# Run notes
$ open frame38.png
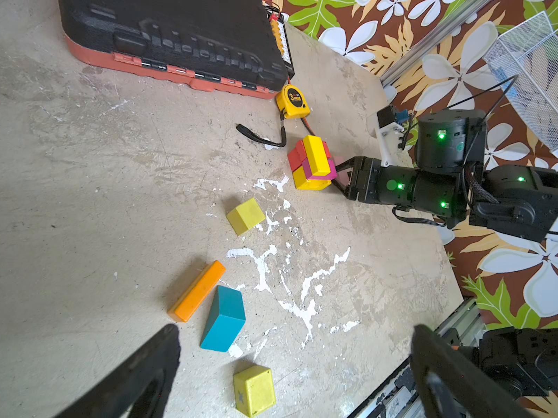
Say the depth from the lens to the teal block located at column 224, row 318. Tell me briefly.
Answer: Around 236 millimetres.
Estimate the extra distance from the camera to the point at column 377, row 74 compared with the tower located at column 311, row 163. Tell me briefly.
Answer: Close to 472 millimetres.
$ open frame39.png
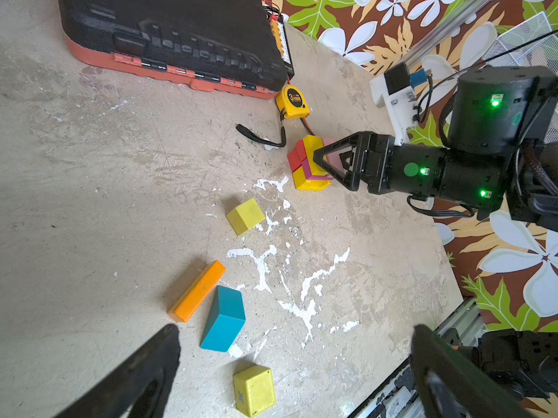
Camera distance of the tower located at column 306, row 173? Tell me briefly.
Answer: The depth is 360 millimetres.
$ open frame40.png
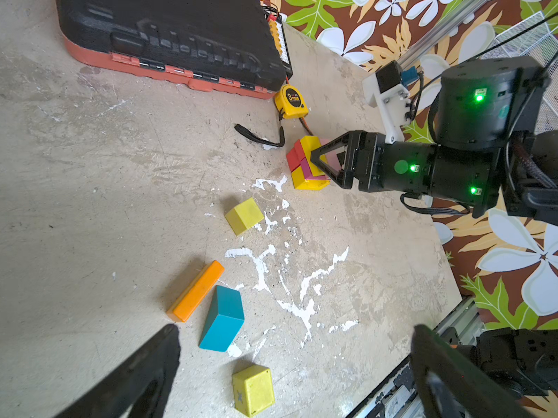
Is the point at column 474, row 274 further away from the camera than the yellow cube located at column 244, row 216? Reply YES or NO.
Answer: YES
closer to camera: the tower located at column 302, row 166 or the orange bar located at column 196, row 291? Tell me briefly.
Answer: It looks like the orange bar is nearer.
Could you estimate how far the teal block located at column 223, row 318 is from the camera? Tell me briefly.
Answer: Around 236 millimetres.
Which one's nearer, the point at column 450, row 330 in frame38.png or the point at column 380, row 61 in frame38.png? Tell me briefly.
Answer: That's the point at column 450, row 330 in frame38.png.
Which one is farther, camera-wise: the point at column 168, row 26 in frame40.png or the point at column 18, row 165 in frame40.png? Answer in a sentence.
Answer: My answer is the point at column 168, row 26 in frame40.png.
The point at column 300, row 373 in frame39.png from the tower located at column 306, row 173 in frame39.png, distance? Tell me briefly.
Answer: ~252 millimetres
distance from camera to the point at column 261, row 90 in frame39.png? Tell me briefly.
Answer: About 371 millimetres.
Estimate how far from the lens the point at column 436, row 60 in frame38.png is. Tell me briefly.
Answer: Roughly 713 millimetres from the viewpoint.
